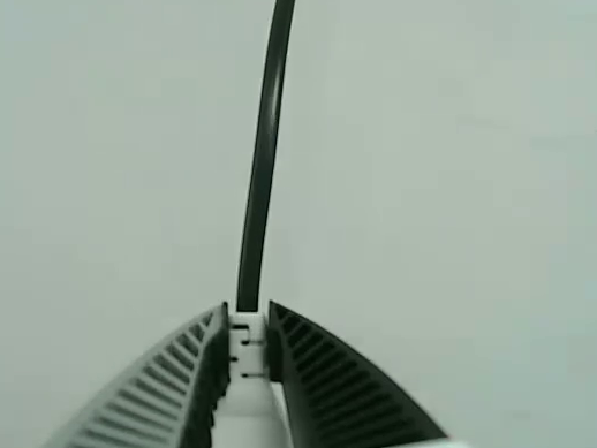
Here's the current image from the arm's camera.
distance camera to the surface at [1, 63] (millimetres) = 367
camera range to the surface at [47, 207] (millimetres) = 374
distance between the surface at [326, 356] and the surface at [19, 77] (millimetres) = 361
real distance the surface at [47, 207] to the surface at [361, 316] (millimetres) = 248
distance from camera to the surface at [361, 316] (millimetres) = 408
